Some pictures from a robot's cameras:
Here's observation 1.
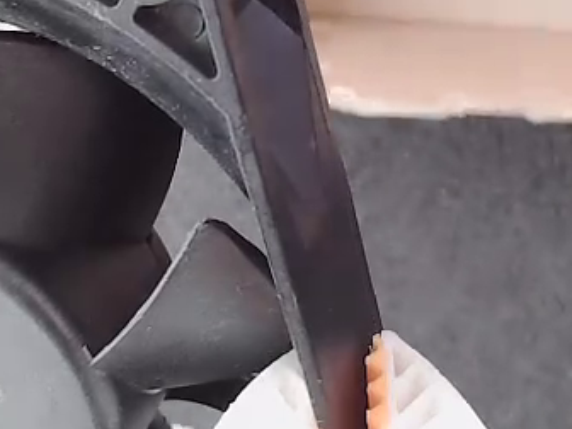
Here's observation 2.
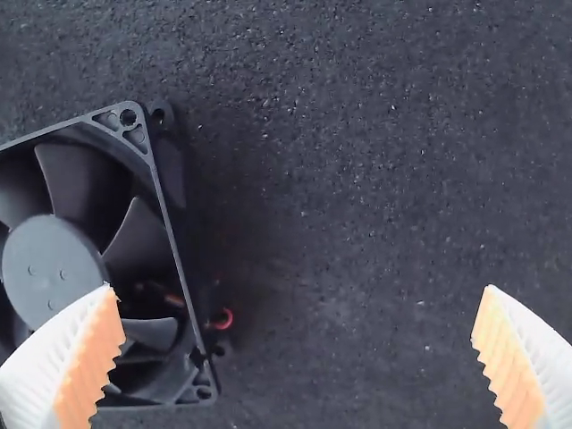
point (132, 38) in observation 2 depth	5.6 inches
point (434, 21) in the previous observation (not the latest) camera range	10.7 inches
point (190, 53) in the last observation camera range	5.7 inches
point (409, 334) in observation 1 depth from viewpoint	12.4 inches
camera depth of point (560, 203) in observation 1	10.9 inches
